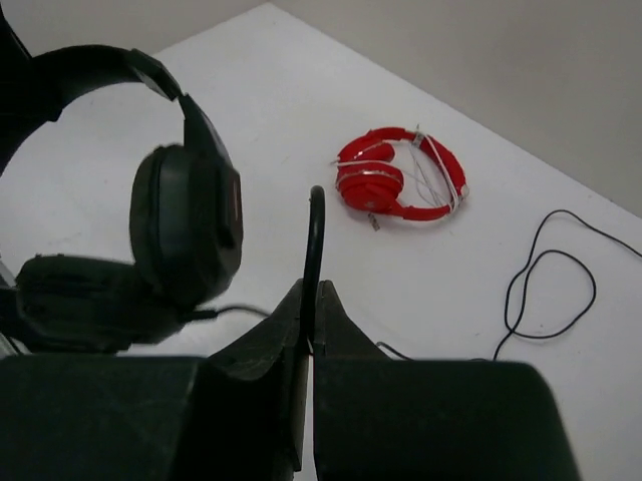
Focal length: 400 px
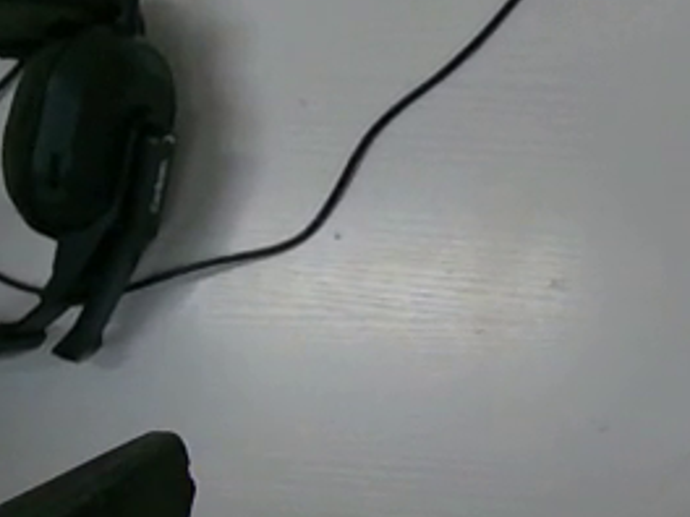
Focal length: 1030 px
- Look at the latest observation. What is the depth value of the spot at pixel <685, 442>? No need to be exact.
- 389 mm
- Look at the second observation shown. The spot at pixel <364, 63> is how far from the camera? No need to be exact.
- 458 mm
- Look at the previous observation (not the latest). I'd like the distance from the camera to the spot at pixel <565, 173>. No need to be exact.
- 655 mm
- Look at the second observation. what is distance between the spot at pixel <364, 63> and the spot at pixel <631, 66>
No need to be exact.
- 116 mm
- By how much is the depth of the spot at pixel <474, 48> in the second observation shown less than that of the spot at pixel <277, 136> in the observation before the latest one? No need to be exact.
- 207 mm
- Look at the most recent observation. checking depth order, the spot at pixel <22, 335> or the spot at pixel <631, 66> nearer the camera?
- The spot at pixel <631, 66>
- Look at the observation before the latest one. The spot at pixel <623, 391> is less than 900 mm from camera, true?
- Yes
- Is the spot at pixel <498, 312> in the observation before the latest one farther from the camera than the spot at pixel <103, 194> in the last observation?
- Yes
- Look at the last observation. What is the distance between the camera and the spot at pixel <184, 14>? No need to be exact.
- 493 mm
